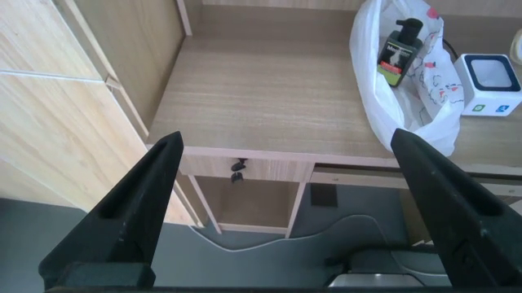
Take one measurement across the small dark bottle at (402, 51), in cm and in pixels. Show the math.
Real span ~ 5.9 cm
Opposite edges: (386, 42), (414, 58)
Span in pixels = sqrt((414 - 386)**2 + (58 - 42)**2) = 32 px
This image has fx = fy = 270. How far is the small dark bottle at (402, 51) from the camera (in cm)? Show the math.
Depth = focal length * real span / span in pixels = 270 * 5.9 / 32 = 49.8 cm
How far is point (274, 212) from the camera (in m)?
1.037
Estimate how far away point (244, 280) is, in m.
1.018
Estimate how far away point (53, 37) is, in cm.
36.5
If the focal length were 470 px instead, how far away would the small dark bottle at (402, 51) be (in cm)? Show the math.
Depth = focal length * real span / span in pixels = 470 * 5.9 / 32 = 86.7 cm
